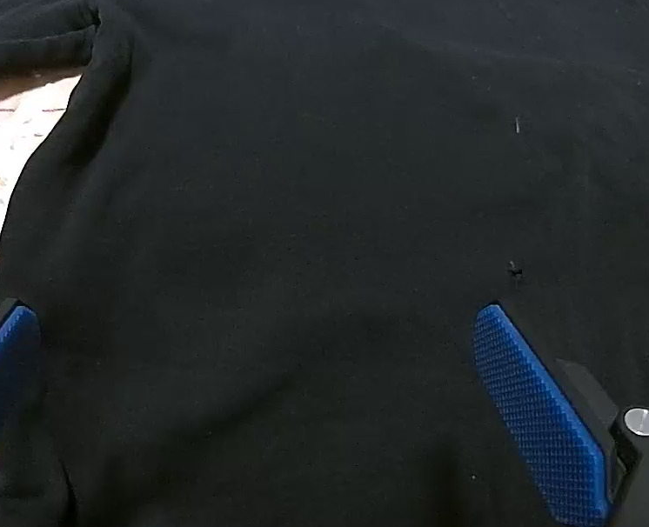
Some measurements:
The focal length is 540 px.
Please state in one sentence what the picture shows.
The picture shows a close view of black fabric, apparently a garment, with the blue textured fingers of a gripper at the lower edges.
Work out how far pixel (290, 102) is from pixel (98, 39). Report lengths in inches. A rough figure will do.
I'd say 3 inches.
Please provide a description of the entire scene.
A black fabric item, which appears to be a garment, fills nearly the whole view, with soft folds and a few small pale specks on its surface. Blue textured gripper fingers enter at the lower left and lower right edges. A small portion of a bright, light-coloured surface is visible at the upper left.
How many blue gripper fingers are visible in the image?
Two blue gripper fingers are visible.
